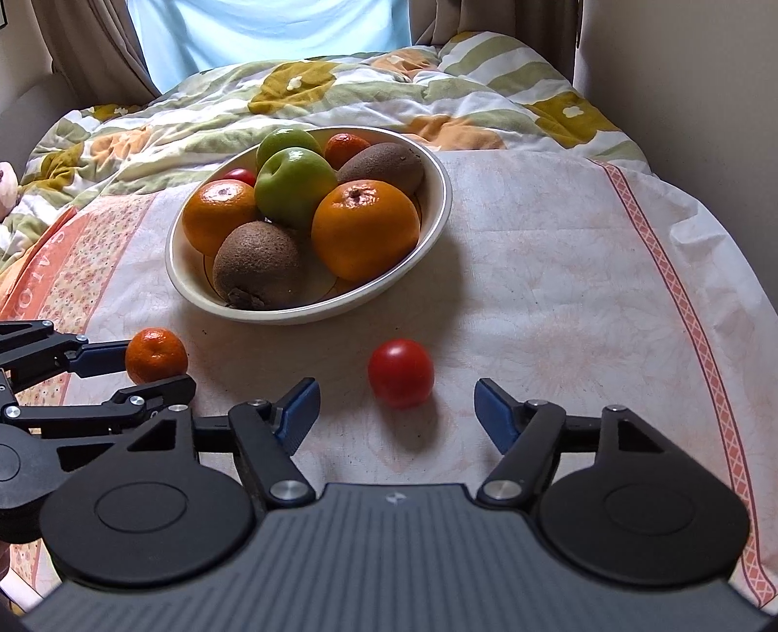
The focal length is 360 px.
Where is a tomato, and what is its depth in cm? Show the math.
Pixel: (400, 372)
Opposite edges: (395, 340), (407, 408)
Size in the image = √((407 − 395)² + (408 − 340)²) = 69 px
Physical size ≈ 3.3 cm
Distance = focal length × physical size / size in the image = 360 × 3.3 / 69 = 17.2 cm
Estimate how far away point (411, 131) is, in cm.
67.8
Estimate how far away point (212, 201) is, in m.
0.209
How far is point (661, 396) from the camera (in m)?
0.163
